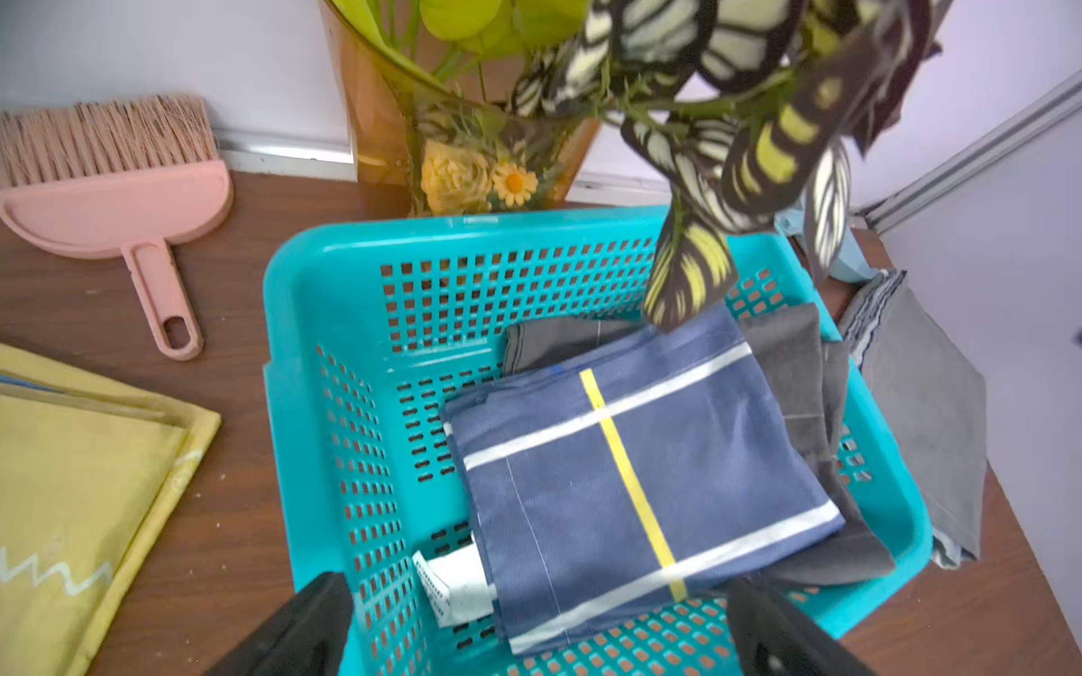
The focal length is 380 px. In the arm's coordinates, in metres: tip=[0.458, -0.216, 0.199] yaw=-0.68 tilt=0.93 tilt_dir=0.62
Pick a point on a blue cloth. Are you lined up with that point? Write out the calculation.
Blue cloth: at (576, 571)
Going straight down, the gripper lands at: (450, 541)
Offset right in the image ≈ 0.074 m
Offset up in the image ≈ -0.016 m
Image right, in the arm's axes = (cos(yaw), sin(yaw)) = (cos(-0.68), sin(-0.68)) = (0.778, -0.629)
Image up, in the arm's axes = (-sin(yaw), cos(yaw)) = (0.629, 0.778)
Move = offset right * image right + offset up * image up = 0.074 * (0.778, -0.629) + (-0.016) * (0.629, 0.778) = (0.048, -0.059) m
Target = tip + move = (0.458, -0.216) + (0.048, -0.059) = (0.506, -0.275) m
Distance to move = sqrt(0.048^2 + (-0.059)^2) = 0.076 m
Lined up (within 0.02 m)? 0.076 >= 0.02, so no
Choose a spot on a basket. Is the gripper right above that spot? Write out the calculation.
Basket: at (396, 301)
Going straight down, the gripper lands at: (450, 541)
Offset right in the image ≈ -0.052 m
Offset up in the image ≈ 0.124 m
Image right, in the arm's axes = (cos(yaw), sin(yaw)) = (cos(-0.68), sin(-0.68)) = (0.778, -0.629)
Image up, in the arm's axes = (-sin(yaw), cos(yaw)) = (0.629, 0.778)
Move = offset right * image right + offset up * image up = -0.052 * (0.778, -0.629) + 0.124 * (0.629, 0.778) = (0.038, 0.129) m
Target = tip + move = (0.458, -0.216) + (0.038, 0.129) = (0.496, -0.087) m
Distance to move = sqrt(0.038^2 + 0.129^2) = 0.134 m
Lined up (within 0.02 m)? 0.134 >= 0.02, so no
